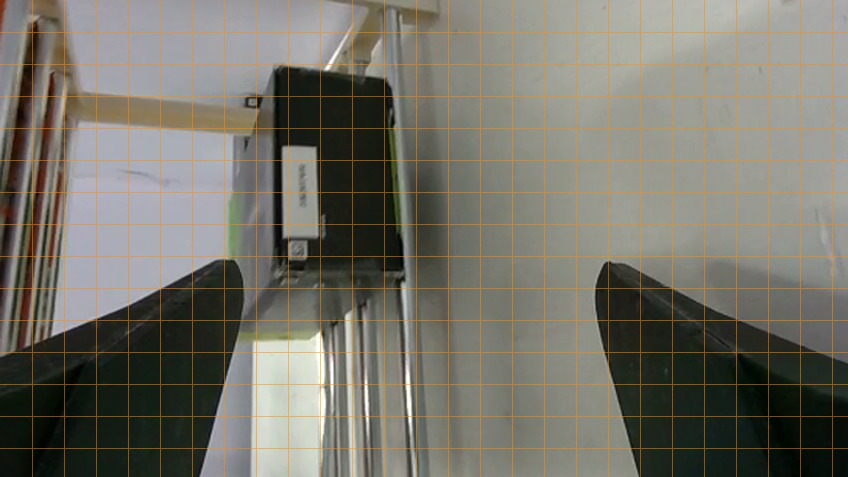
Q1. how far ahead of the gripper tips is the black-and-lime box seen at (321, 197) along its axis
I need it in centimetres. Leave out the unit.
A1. 8.2

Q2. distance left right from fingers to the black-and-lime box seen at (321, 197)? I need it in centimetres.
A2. 3.8 to the left

